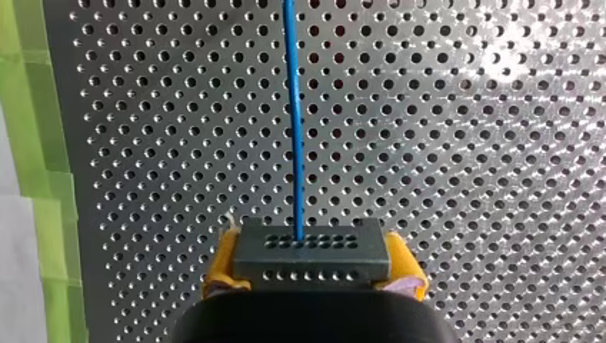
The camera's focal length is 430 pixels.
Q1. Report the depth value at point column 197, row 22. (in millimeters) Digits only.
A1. 337

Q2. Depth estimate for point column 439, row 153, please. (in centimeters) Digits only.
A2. 35.9

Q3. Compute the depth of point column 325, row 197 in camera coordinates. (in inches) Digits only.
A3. 14.8

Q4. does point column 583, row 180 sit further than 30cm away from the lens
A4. yes

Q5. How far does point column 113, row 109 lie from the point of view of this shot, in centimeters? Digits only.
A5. 36.2

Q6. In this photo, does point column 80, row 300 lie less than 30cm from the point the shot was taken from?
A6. no

